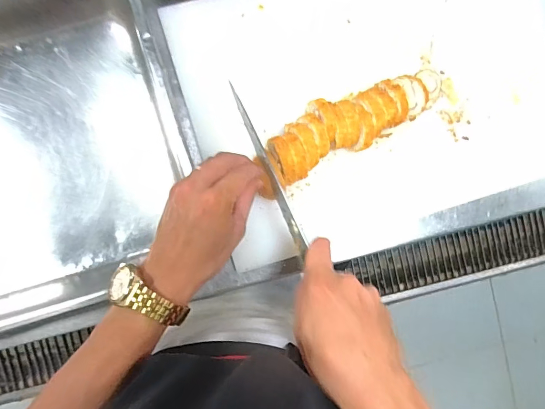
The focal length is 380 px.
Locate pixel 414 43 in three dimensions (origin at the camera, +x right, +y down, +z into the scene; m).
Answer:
(0.172, -0.195, 0.446)

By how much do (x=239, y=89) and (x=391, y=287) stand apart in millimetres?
1149

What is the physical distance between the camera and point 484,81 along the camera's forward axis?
44.0cm

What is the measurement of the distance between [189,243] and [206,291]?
0.148m

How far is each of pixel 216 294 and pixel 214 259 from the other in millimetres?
135

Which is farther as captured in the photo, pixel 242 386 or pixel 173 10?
pixel 173 10

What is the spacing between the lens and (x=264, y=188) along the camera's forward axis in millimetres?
411

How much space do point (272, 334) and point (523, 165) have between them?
38.3cm

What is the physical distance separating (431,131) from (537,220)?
1.316 meters

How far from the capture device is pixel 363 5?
44.2 cm

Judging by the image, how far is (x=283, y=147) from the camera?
0.405 meters

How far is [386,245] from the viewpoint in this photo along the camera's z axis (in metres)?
0.460

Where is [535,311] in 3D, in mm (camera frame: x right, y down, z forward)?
(1006, 409, 1374)

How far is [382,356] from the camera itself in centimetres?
28.7

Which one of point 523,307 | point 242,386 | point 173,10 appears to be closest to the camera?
point 242,386

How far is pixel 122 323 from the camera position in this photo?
32.6 centimetres

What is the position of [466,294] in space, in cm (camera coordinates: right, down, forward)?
(75.2, 35.0, 141.6)

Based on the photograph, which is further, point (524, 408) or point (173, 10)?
point (524, 408)

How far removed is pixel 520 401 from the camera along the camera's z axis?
1.412m

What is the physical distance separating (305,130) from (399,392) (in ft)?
0.858

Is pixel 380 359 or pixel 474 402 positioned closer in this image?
pixel 380 359

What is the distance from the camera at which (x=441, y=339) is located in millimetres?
1472

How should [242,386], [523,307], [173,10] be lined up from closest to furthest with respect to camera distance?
[242,386], [173,10], [523,307]
